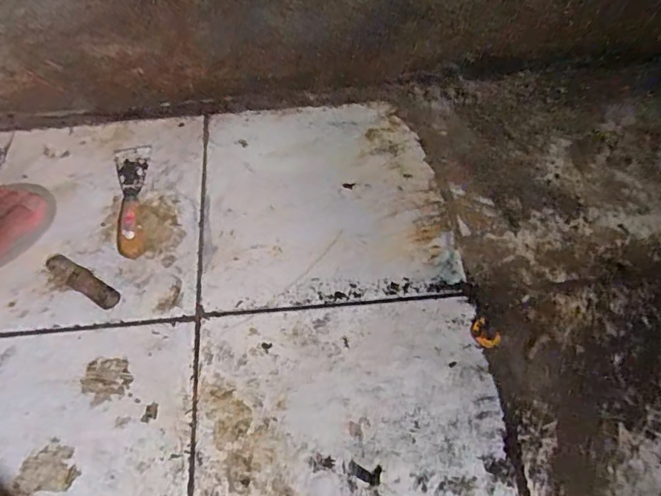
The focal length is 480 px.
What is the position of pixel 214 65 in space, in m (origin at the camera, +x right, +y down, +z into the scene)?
(-0.150, -0.236, 0.616)

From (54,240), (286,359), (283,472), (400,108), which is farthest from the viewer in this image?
(400,108)

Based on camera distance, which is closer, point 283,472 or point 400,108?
point 283,472

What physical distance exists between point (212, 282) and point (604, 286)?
1.407 ft

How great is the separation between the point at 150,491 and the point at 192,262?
0.23 m

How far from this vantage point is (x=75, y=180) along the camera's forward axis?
611mm

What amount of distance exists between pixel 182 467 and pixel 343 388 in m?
0.17

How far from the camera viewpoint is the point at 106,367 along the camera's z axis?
0.49m

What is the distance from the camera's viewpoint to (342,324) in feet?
1.66

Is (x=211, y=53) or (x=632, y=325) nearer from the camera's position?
(x=632, y=325)

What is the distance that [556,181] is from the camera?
0.58 m

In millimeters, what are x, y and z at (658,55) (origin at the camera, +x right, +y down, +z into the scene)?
(407, -239, 598)

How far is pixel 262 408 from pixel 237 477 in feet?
0.21

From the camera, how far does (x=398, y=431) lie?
45.3 centimetres

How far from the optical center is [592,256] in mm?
534

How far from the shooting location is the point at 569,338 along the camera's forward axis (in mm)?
492

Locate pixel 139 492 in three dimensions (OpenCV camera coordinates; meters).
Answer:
(-0.175, 0.225, 0.434)

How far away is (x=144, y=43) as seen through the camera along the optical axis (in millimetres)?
579

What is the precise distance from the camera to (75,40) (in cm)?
55.6

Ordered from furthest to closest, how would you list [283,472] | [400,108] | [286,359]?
1. [400,108]
2. [286,359]
3. [283,472]

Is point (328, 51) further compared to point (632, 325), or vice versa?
point (328, 51)

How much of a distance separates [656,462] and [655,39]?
1.580 feet

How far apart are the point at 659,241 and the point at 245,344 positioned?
1.552 ft
